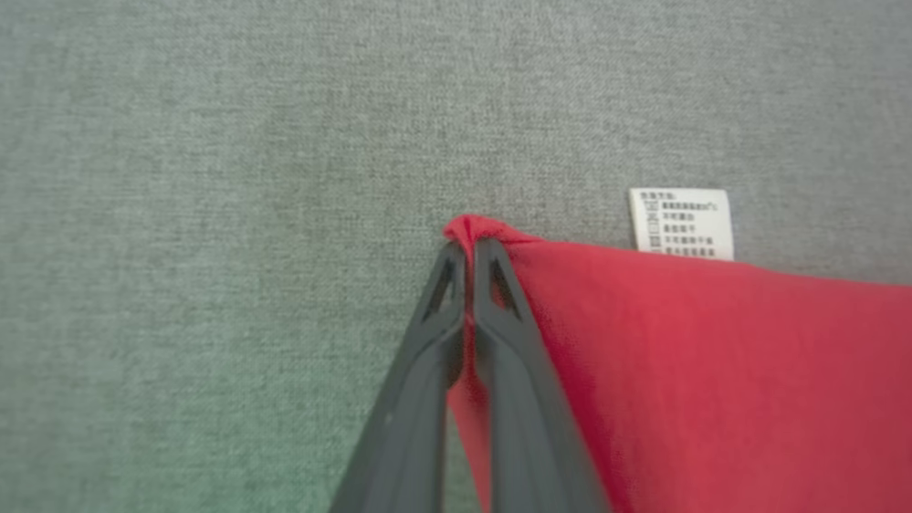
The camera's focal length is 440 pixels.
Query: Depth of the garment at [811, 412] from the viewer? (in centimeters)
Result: 10.2 cm
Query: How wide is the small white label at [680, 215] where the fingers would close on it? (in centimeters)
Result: 1.7 cm
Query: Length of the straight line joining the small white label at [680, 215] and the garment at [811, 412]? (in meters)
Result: 0.055 m
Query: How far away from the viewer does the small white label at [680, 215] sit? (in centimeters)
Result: 11.1 cm
